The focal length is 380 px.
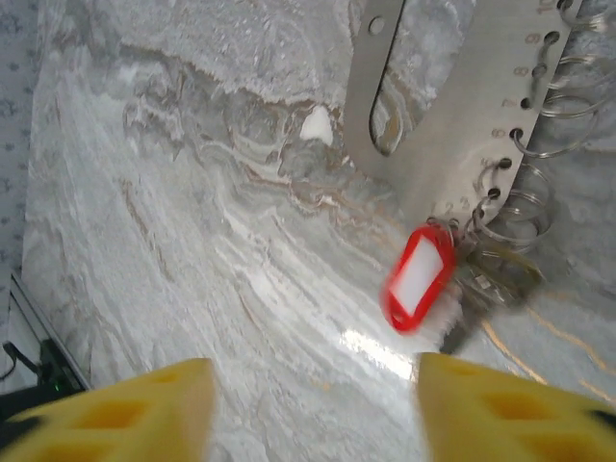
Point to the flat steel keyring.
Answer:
[452,106]

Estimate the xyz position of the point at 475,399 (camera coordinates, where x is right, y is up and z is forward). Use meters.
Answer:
(0.030, -0.030, 0.067)

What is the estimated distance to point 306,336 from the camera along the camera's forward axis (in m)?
0.19

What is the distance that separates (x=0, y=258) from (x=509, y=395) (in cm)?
75.0

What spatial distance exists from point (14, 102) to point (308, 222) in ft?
1.97

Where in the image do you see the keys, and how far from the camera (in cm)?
(419,279), 13.5 cm

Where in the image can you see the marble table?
[172, 212]

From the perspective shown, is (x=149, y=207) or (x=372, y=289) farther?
(x=149, y=207)

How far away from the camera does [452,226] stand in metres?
0.14

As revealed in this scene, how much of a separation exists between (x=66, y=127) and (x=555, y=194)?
1.576 feet

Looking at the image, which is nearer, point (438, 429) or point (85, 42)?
point (438, 429)

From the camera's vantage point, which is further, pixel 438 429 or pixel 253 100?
pixel 253 100

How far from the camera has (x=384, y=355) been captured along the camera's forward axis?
0.16 metres

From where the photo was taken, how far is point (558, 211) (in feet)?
0.39

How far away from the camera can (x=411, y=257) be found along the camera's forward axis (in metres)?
0.14

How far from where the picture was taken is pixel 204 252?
0.25 meters

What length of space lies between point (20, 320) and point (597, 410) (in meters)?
0.71

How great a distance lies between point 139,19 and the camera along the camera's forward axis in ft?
1.00

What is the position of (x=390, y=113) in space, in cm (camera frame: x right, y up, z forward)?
(3.4, 5.0, 15.8)

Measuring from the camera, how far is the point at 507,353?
5.09 inches
